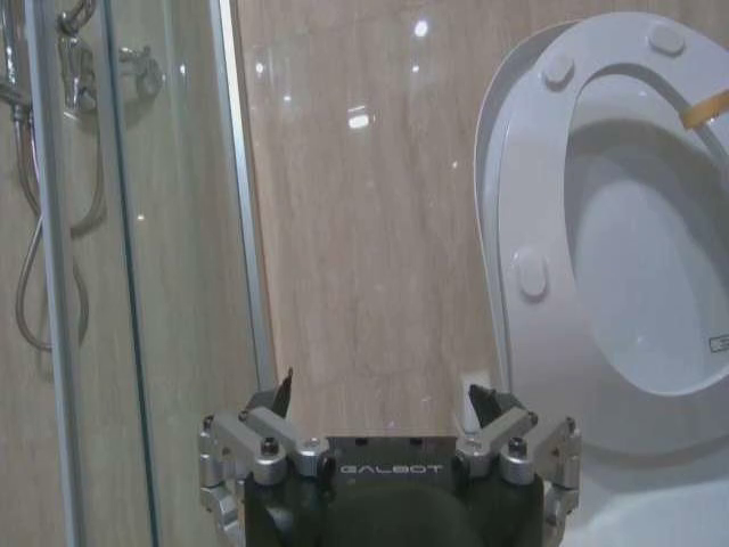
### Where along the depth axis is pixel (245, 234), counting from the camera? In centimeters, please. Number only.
81.8

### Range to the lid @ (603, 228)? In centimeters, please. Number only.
52.5

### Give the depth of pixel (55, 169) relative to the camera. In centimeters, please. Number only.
38.8

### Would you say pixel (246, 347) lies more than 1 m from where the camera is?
No

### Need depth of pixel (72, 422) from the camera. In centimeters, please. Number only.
39.0

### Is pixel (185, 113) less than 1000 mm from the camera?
Yes

